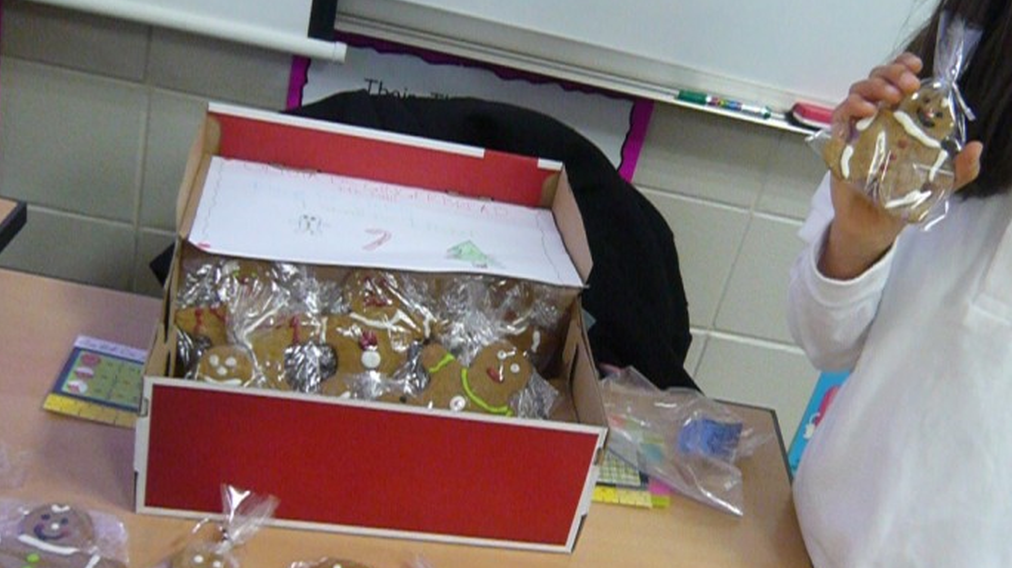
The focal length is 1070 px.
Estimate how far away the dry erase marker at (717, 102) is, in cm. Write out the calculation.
Opposite edges: (676, 94), (772, 114)
Physical span across the view ~ 15.7 cm
Span in pixels = sqrt((772 - 676)**2 + (114 - 94)**2) = 98 px
Depth = focal length * physical span / span in pixels = 1070 * 15.7 / 98 = 171.4 cm
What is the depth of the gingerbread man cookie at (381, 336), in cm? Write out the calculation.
Opposite edges: (376, 271), (376, 400)
Physical span across the view ~ 12.5 cm
Span in pixels = 400 - 271 = 129 px
Depth = focal length * physical span / span in pixels = 1070 * 12.5 / 129 = 103.7 cm
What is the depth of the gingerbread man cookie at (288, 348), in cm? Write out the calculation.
Opposite edges: (252, 353), (334, 353)
Physical span across the view ~ 7.7 cm
Span in pixels = 334 - 252 = 82 px
Depth = focal length * physical span / span in pixels = 1070 * 7.7 / 82 = 100.5 cm
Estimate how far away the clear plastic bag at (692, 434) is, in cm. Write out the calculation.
Opposite edges: (600, 381), (763, 443)
Physical span across the view ~ 19.1 cm
Span in pixels = sqrt((763 - 600)**2 + (443 - 381)**2) = 174 px
Depth = focal length * physical span / span in pixels = 1070 * 19.1 / 174 = 117.5 cm
